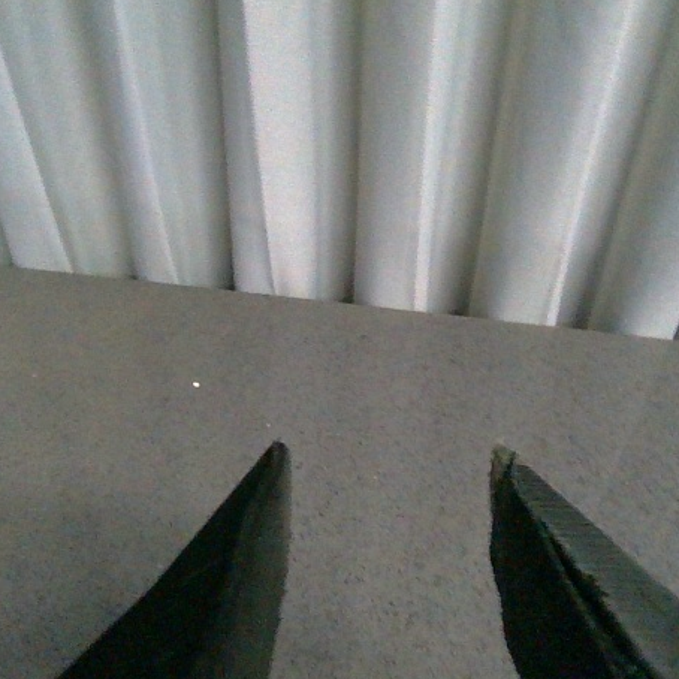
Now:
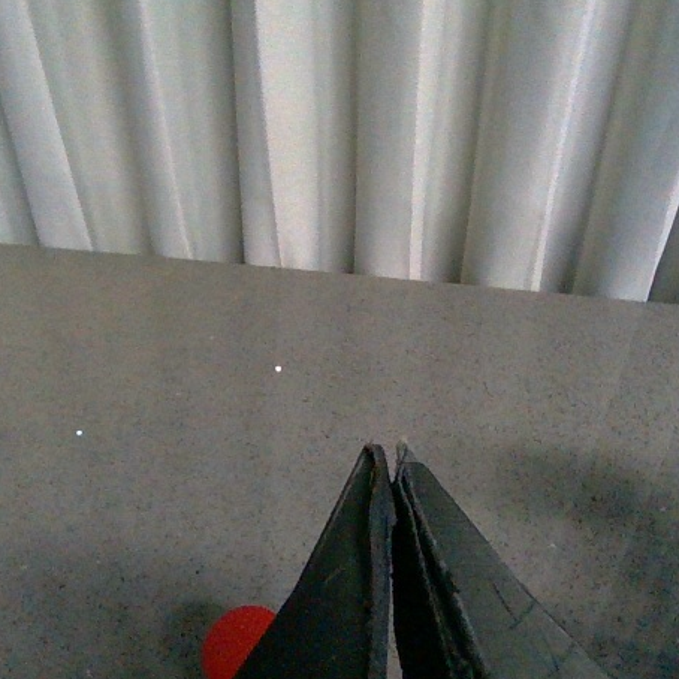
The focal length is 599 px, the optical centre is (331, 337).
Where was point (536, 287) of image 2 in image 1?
[552, 324]
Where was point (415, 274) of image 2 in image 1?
[420, 307]
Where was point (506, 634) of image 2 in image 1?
on the gripper
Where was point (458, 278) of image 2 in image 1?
[466, 314]
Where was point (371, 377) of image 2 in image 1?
[371, 434]
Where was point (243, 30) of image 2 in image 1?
[231, 40]
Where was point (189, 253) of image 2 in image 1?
[174, 279]
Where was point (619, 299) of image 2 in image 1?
[643, 337]
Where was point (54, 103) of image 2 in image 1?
[24, 116]
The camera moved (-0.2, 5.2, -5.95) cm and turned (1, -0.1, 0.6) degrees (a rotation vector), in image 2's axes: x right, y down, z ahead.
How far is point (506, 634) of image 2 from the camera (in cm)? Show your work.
Same point in image 1: it moves with the camera, so can't triangulate
Depth ≈ 6.1 cm
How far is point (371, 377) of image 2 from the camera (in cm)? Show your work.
Same point in image 1: (371, 434)
Lens distortion: small
Without the rotation = (371, 434) rotated by (-1, 0.1, -0.6) degrees = (373, 444)
Shift in y = 444 - 377 = 67 px
Pixels from centre = 444 - 337 = 107 px
Depth = (focal length · move down - pixels from centre · move ahead) / shift = (599 · 5.2 - 107 · (-5.95)) / 67 = (3114.8 - (-636.65)) / 67 = 3751.45 / 67 = 56.0 cm
